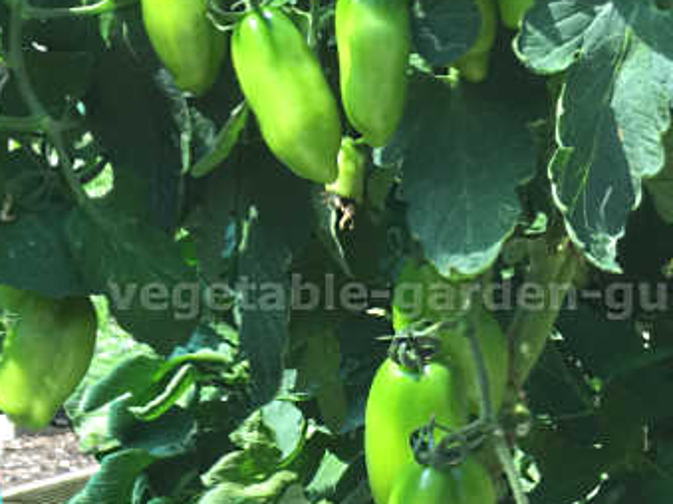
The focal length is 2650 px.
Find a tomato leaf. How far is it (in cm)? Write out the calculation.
Pixel: (471, 173)
Opposite edges: (463, 276), (465, 84)
Span in pixels = sqrt((465 - 463)^2 + (276 - 84)^2) = 192 px
Actual span: about 9.1 cm
Distance = focal length * actual span / span in pixels = 2650 * 9.1 / 192 = 125.6 cm
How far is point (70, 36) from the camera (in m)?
1.316
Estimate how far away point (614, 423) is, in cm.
186.1
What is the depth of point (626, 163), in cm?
120.1
